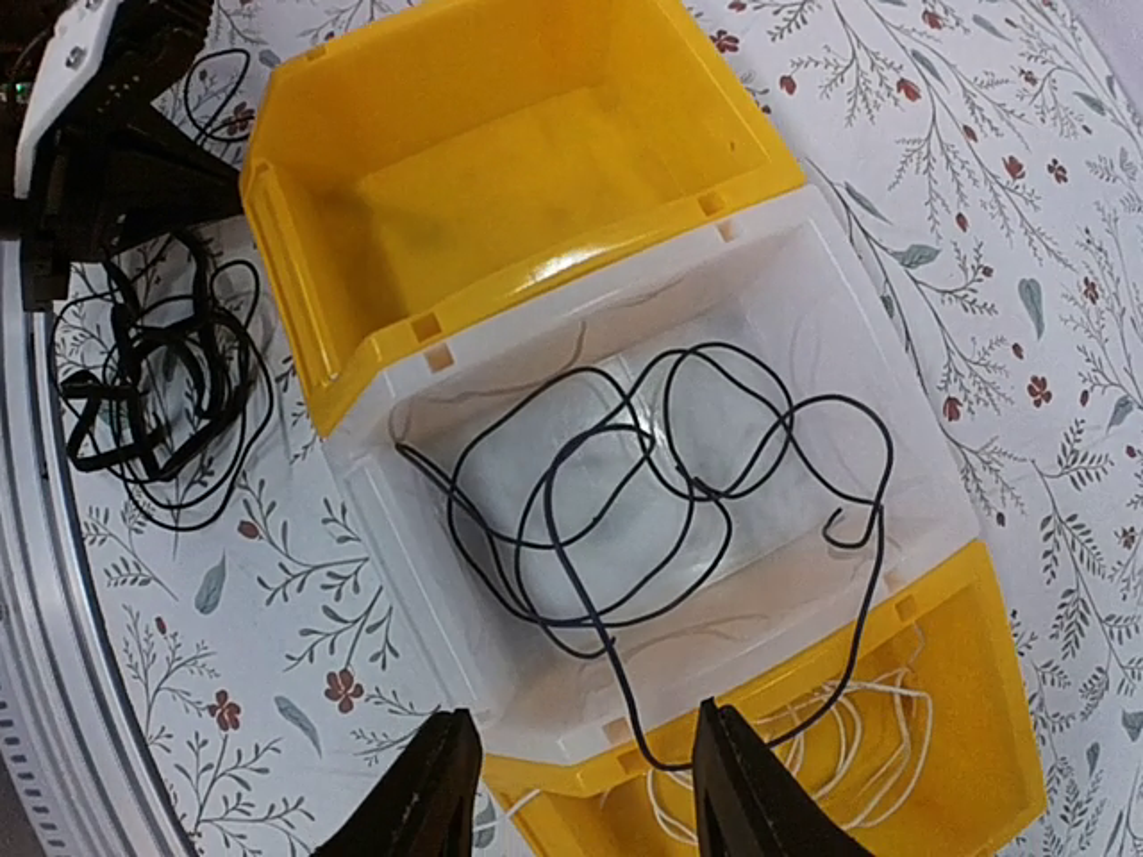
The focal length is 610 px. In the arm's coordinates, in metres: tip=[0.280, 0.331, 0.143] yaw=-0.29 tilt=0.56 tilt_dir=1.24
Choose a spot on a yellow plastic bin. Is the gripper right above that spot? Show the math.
Yellow plastic bin: at (454, 159)
Where the gripper would land: (572, 603)
Gap right in the picture ≈ -0.046 m
Gap up in the picture ≈ 0.186 m
Picture right, in the arm's axes = (cos(yaw), sin(yaw)) = (cos(-0.29), sin(-0.29)) = (0.958, -0.286)
Picture up, in the arm's axes = (-sin(yaw), cos(yaw)) = (0.286, 0.958)
Move = gap right × picture right + gap up × picture up = -0.046 × (0.958, -0.286) + 0.186 × (0.286, 0.958) = (0.009, 0.191) m
Goal = tip + move = (0.280, 0.331) + (0.009, 0.191) = (0.289, 0.522) m
Distance to move = √(0.009² + 0.191²) = 0.191 m
Lined up (within 0.02 m)? 0.191 ≥ 0.02, so no
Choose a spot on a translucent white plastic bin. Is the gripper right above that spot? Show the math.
Translucent white plastic bin: at (772, 281)
Where the gripper would land: (572, 603)
Gap right in the picture ≈ 0.073 m
Gap up in the picture ≈ 0.113 m
Picture right, in the arm's axes = (cos(yaw), sin(yaw)) = (cos(-0.29), sin(-0.29)) = (0.958, -0.286)
Picture up, in the arm's axes = (-sin(yaw), cos(yaw)) = (0.286, 0.958)
Move = gap right × picture right + gap up × picture up = 0.073 × (0.958, -0.286) + 0.113 × (0.286, 0.958) = (0.102, 0.087) m
Goal = tip + move = (0.280, 0.331) + (0.102, 0.087) = (0.382, 0.418) m
Distance to move = √(0.102² + 0.087²) = 0.134 m
Lined up (within 0.02 m)? 0.134 ≥ 0.02, so no
